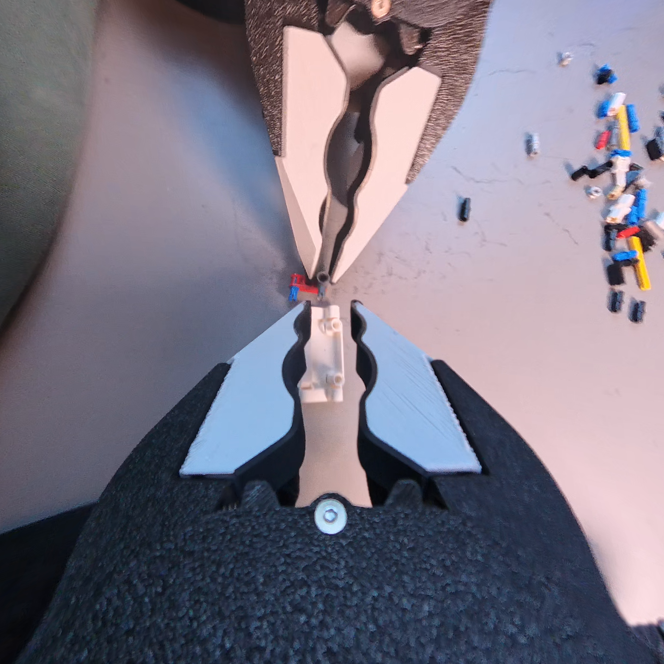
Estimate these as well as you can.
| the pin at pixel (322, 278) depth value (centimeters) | 16.9 |
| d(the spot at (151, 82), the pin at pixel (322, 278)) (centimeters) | 17.6 |
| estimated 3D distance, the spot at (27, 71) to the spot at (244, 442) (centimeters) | 22.4 |
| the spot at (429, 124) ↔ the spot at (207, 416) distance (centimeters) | 14.8 |
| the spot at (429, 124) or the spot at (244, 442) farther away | spot at (429, 124) |
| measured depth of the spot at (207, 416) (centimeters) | 7.6 |
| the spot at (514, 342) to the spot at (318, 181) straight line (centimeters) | 16.0 |
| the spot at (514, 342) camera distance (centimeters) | 18.9 |
